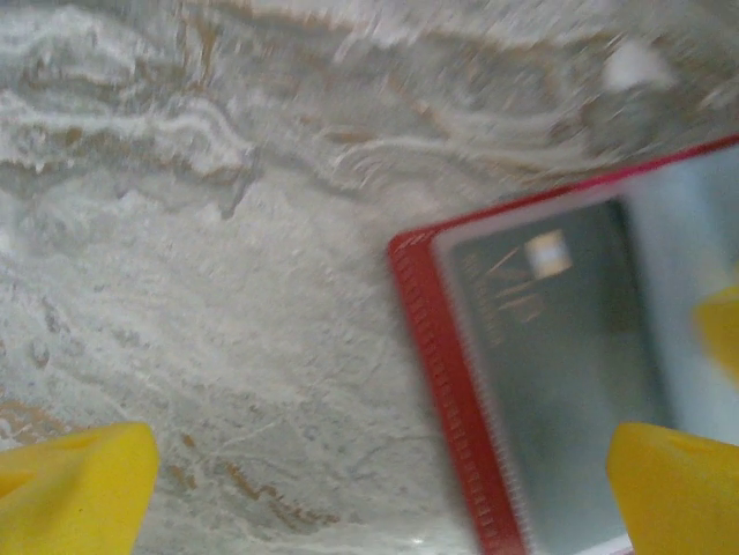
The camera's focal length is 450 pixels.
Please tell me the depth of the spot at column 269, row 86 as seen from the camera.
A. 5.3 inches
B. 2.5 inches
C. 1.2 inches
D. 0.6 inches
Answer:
A.
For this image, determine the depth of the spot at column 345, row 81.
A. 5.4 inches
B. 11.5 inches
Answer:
A.
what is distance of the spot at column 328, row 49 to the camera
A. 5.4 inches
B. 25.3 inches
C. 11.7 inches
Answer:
A.
